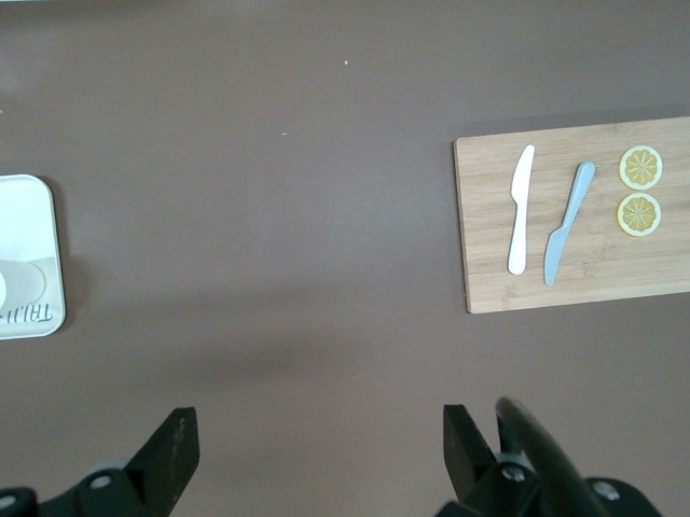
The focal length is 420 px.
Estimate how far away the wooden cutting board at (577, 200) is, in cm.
56.9
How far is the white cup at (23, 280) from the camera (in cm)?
56.7
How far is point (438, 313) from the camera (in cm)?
57.9
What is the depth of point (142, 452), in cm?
11.7
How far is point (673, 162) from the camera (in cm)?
56.1
